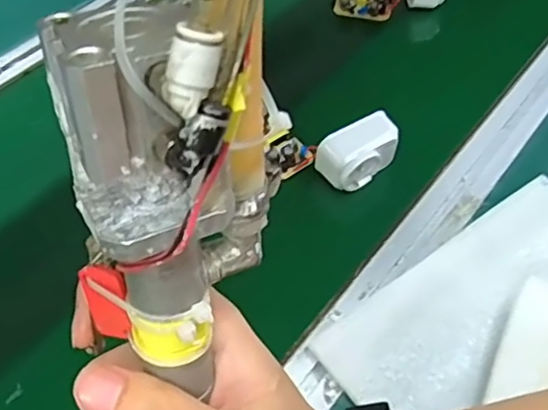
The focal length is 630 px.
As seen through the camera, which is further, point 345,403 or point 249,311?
point 249,311

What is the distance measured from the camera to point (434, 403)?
1.321 ft

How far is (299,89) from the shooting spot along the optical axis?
78.7 centimetres

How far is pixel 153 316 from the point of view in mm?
194

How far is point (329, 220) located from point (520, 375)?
0.619 feet

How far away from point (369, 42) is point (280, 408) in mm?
579

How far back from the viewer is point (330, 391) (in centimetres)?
41.5

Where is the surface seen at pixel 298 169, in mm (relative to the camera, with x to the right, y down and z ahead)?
(20, -31, 540)

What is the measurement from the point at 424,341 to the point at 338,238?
144mm

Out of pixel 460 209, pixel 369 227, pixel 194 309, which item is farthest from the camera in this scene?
pixel 369 227

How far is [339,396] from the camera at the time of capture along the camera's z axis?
0.412 m

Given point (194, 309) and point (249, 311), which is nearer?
point (194, 309)

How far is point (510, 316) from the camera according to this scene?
426mm

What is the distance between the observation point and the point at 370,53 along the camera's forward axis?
29.16 inches

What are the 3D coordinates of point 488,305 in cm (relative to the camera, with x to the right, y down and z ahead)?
(14.8, 6.9, 45.0)

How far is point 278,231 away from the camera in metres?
0.543

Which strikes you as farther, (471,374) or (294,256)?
(294,256)

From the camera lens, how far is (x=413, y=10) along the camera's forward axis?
70.5 cm

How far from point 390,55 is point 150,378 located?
0.602m

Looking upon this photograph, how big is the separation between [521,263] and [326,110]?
379 mm

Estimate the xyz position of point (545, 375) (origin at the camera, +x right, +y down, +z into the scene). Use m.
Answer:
(0.178, 0.111, 0.433)

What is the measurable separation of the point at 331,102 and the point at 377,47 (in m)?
0.090

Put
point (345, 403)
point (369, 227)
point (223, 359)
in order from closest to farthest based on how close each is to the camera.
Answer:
point (223, 359) → point (345, 403) → point (369, 227)
